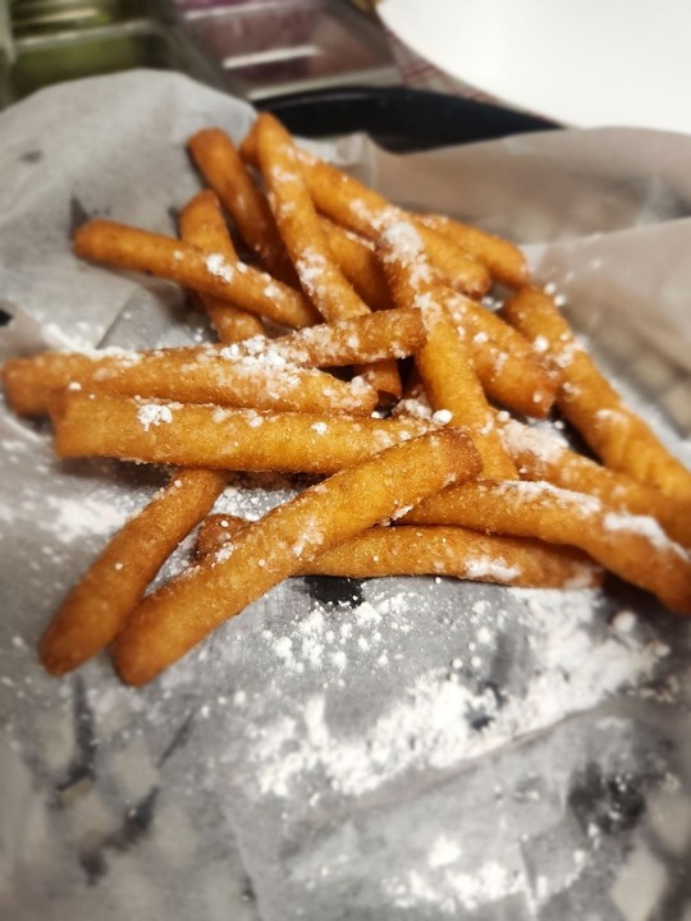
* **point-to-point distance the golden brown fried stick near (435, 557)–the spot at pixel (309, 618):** 3.1 centimetres.
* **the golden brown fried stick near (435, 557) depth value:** 27.3 centimetres.
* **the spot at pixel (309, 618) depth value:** 27.4 centimetres.
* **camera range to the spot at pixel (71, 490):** 28.3 centimetres.
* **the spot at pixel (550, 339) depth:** 31.6 centimetres.
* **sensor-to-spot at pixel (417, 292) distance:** 29.4 centimetres.
